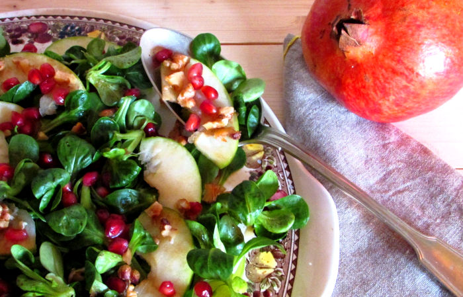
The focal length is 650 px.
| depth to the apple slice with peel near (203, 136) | 36.4 cm |
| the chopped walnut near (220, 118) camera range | 36.5 cm |
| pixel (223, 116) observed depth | 36.5 cm |
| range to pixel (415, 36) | 37.2 cm |
